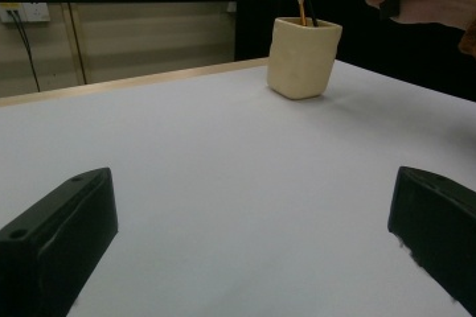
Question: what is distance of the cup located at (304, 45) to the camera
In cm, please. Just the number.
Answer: 40.9

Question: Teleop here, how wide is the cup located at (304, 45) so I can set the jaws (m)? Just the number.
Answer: 0.096

